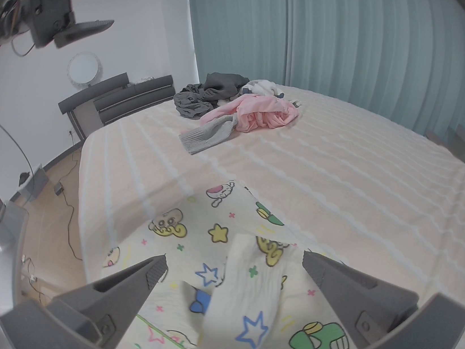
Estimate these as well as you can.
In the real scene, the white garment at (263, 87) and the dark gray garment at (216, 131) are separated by 0.29 m, point to point.
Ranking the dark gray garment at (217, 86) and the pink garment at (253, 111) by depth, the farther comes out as the dark gray garment.
